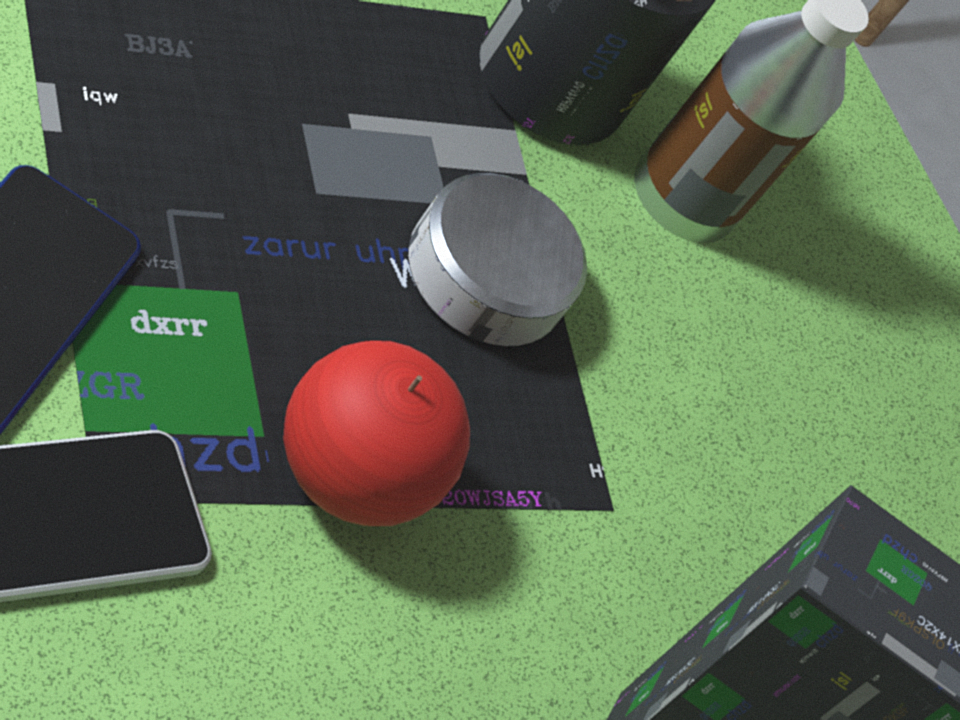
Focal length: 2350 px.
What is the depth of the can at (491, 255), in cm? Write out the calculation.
True size ≈ 8.3 cm
Opposite edges: (429, 206), (564, 313)
Size in the image = √((564 - 429)² + (313 - 206)²) = 172 px
Distance = focal length · true size / size in the image = 2350 · 8.3 / 172 = 113.4 cm
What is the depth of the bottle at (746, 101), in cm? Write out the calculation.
True size ≈ 6.1 cm
Opposite edges: (709, 71), (803, 147)
Size in the image = √((803 - 709)² + (147 - 71)²) = 121 px
Distance = focal length · true size / size in the image = 2350 · 6.1 / 121 = 118.5 cm
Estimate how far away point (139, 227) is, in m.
1.102
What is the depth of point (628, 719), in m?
1.020
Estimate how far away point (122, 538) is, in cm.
100.0
